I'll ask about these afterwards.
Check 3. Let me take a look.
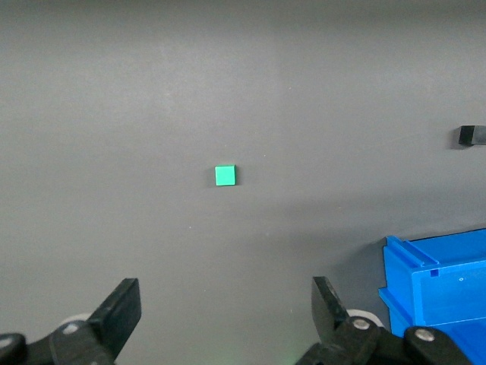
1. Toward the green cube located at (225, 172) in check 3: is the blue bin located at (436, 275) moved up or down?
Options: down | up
up
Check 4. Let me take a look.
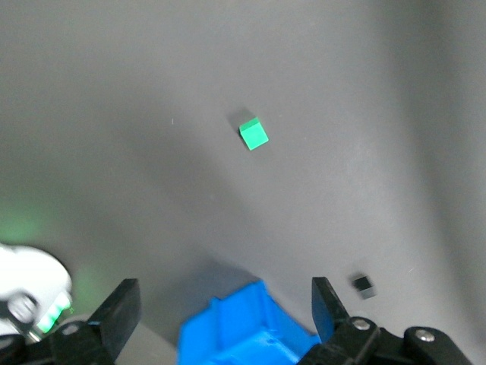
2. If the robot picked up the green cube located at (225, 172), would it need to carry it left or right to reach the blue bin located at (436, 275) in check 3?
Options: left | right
right
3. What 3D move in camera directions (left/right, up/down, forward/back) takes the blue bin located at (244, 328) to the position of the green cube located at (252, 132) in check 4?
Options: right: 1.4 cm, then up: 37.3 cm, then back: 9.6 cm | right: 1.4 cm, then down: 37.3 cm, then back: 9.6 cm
right: 1.4 cm, then up: 37.3 cm, then back: 9.6 cm
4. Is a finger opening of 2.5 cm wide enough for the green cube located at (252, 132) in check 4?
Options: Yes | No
No
